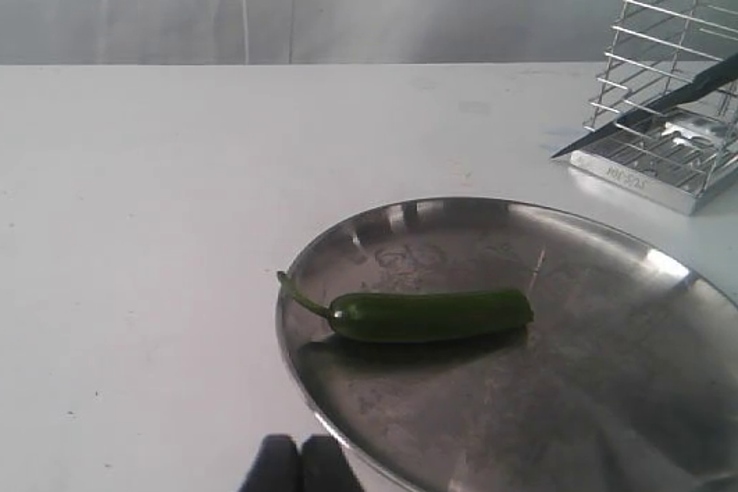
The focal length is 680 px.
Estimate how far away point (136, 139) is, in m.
0.56
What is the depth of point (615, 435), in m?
0.32
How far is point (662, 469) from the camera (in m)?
0.31
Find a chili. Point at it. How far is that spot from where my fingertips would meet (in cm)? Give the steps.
Where the fingertips would meet: at (300, 485), depth ≈ 12.0 cm
Chili: at (425, 314), depth ≈ 35.7 cm
Forward = object depth − fingertip depth = 35.7 − 12.0 = 23.7 cm
Right of the fingertips ≈ 6.9 cm
Down from the fingertips ≈ -2.6 cm
Distance = √(forward² + right² + down²) = √(23.7² + 6.9² + (-2.6)²) = 24.8 cm
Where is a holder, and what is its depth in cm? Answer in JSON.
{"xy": [669, 132], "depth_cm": 58.1}
